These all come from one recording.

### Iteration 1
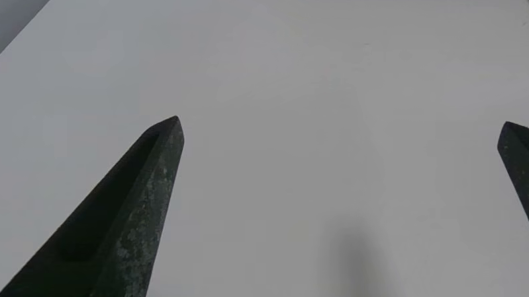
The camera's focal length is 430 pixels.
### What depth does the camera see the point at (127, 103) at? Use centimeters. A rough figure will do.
28


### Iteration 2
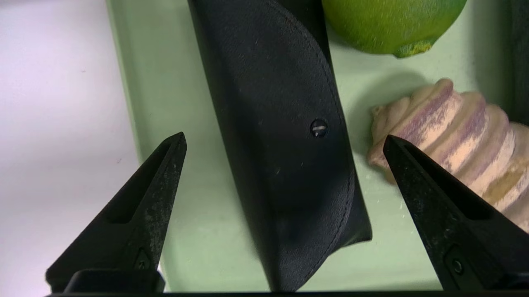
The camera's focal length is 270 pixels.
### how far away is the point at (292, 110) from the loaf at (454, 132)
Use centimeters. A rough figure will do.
8

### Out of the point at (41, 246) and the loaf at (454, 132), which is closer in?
loaf at (454, 132)

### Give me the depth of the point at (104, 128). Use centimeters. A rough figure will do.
18

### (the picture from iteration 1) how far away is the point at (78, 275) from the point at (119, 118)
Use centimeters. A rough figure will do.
21

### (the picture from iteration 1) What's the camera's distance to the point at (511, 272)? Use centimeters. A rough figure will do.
17


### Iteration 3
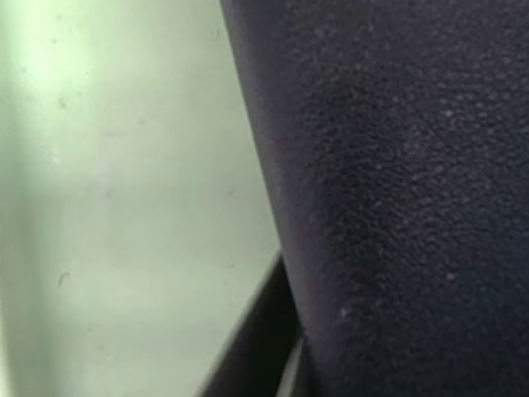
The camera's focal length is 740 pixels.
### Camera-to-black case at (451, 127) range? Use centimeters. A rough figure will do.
9


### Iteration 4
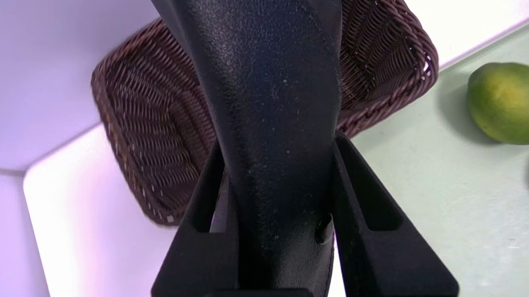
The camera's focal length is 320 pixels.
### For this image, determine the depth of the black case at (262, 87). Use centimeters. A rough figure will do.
8

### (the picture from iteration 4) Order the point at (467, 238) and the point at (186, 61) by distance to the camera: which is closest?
point at (467, 238)

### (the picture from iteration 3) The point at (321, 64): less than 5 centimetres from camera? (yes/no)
no


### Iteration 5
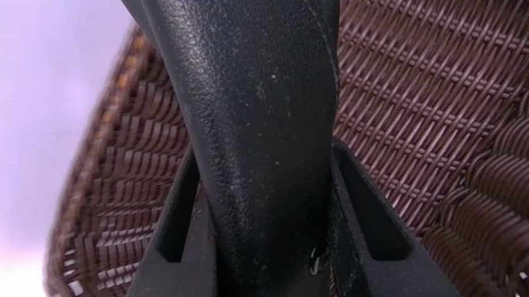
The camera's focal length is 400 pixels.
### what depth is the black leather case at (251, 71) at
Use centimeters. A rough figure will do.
8


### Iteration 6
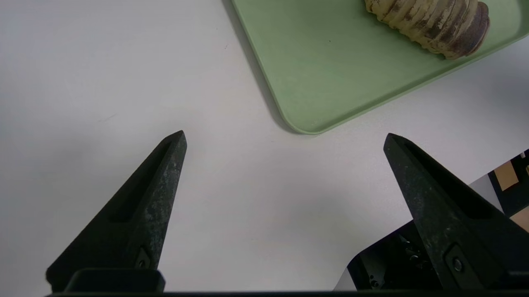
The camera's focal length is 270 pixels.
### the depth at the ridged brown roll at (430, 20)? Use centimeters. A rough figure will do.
28

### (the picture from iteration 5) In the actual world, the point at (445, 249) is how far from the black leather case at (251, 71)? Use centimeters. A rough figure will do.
15

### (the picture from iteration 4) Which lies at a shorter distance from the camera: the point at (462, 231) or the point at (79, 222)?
point at (462, 231)

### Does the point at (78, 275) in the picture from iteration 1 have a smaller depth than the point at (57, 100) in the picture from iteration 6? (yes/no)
yes

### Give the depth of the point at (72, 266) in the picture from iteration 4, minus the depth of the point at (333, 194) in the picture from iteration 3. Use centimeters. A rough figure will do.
33

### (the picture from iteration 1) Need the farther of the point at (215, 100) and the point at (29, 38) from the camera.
point at (29, 38)

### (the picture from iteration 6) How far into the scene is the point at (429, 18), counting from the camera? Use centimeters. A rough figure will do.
28

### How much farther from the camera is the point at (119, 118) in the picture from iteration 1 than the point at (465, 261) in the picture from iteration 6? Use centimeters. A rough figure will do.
20

